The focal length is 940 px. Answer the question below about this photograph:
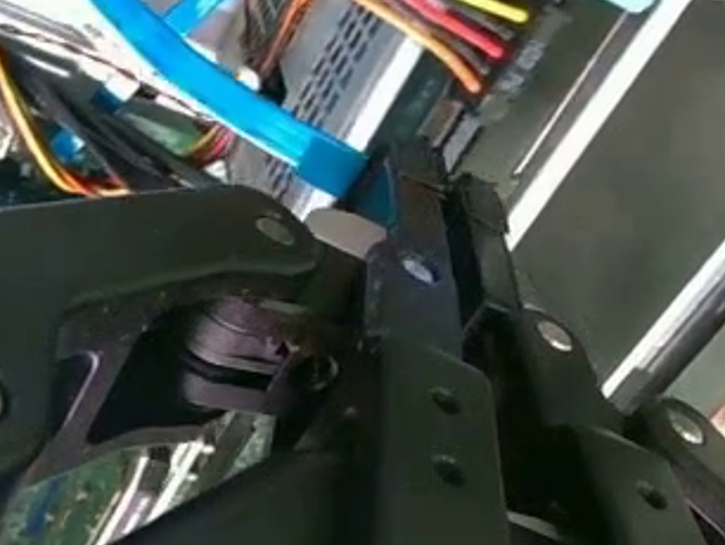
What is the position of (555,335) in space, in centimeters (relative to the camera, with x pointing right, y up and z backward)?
(2.6, -0.8, -12.5)

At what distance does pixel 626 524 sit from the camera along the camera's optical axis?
0.280 ft

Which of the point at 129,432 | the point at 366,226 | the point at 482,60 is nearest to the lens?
the point at 129,432

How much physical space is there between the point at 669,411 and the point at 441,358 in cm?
4.1

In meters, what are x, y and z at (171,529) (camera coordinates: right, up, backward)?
(-0.015, -0.020, -0.072)

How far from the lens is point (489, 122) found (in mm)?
173

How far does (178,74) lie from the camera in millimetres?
157

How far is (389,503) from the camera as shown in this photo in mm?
74

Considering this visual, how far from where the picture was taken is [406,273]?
0.115m

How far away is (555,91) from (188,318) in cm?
10.4

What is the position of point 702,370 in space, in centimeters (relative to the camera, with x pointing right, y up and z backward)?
(7.5, -2.2, -20.8)

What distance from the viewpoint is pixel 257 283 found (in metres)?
0.105

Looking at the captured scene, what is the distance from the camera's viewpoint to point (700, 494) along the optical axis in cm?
11.1

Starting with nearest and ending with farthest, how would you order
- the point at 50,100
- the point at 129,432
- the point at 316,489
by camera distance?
the point at 316,489 → the point at 129,432 → the point at 50,100

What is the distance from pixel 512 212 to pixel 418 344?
0.106 meters

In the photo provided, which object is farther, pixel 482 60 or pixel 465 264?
pixel 482 60

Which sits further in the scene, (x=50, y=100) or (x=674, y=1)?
(x=50, y=100)

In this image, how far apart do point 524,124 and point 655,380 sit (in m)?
0.068

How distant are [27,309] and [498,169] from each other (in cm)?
12.7

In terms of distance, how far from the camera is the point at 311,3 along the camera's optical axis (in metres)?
0.242

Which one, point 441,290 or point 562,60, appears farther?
point 562,60

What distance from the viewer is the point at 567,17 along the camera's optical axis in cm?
16.3

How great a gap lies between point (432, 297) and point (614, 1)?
0.271 ft
